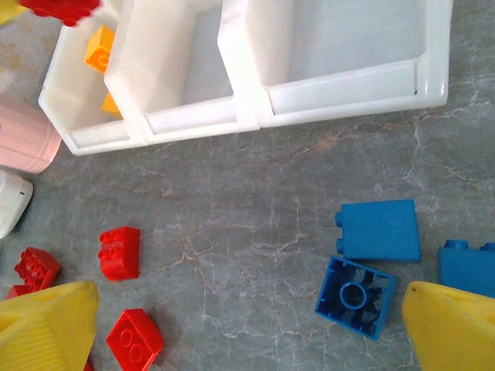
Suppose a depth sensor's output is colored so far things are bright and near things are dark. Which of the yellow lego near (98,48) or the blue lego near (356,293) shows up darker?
The blue lego.
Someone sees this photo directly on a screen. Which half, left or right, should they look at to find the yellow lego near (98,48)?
Left.
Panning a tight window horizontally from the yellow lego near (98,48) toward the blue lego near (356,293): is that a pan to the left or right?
Right.
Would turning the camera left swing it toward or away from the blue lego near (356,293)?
Away from.
